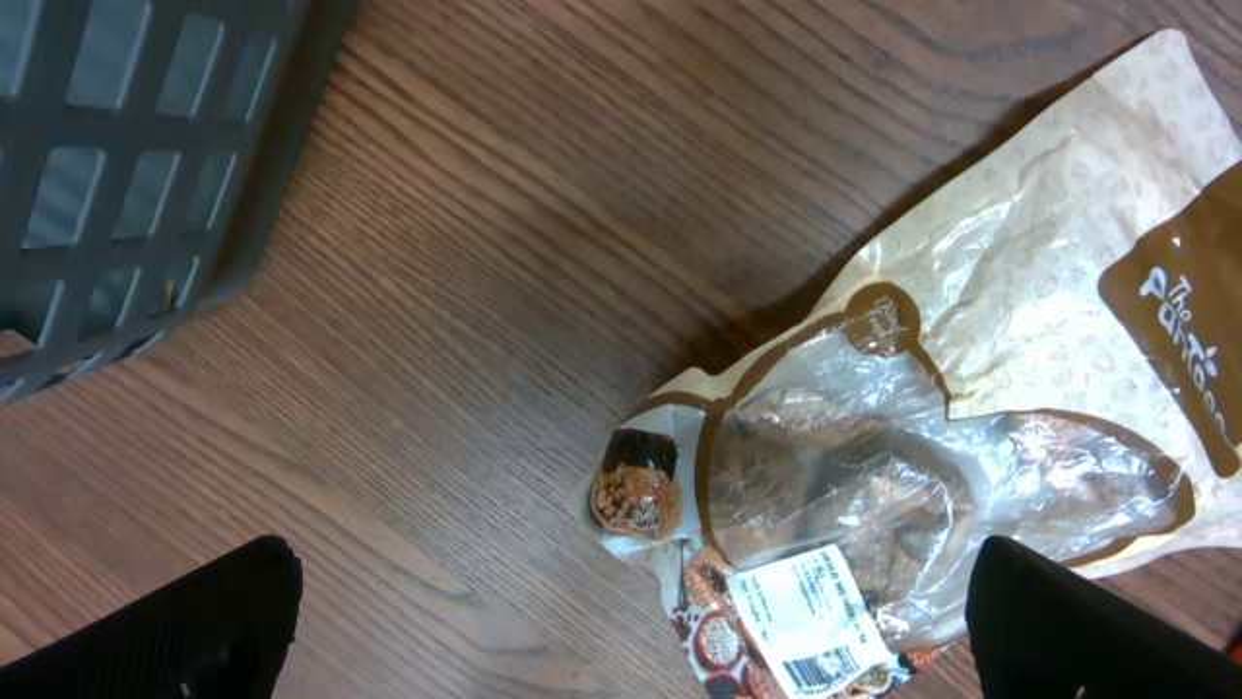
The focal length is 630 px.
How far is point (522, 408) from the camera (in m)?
0.245
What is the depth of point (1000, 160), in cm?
18.1
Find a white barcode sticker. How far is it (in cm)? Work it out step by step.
Location: (804, 614)
Endpoints: (759, 646), (860, 597)
Span in pixels = sqrt((860 - 759)^2 + (646 - 597)^2) = 112 px
Physical span ≈ 3.8 cm
Depth = focal length * physical span / span in pixels = 630 * 3.8 / 112 = 21.4 cm
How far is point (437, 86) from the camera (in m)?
0.225
